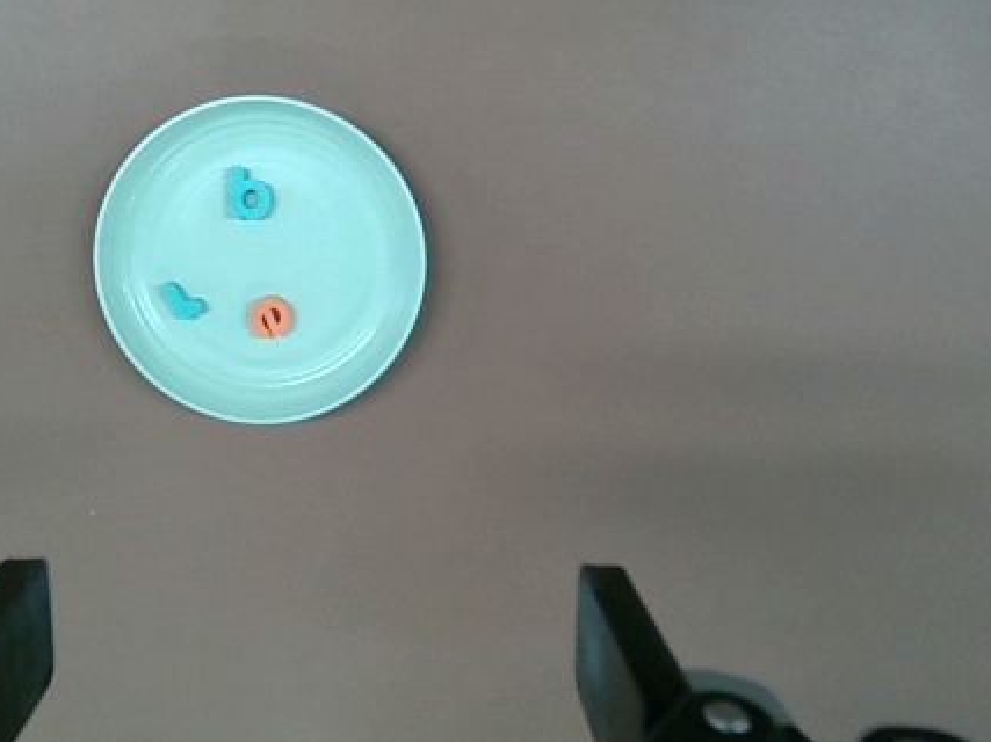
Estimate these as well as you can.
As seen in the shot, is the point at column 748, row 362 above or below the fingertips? The point at column 748, row 362 appears above the fingertips in the shot.
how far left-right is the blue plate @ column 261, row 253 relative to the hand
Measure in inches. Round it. Maybe 2 inches to the left.
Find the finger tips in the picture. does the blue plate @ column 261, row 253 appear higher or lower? The blue plate @ column 261, row 253 is higher in the picture.
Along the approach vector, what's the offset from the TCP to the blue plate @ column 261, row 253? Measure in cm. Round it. 40 centimetres or so.
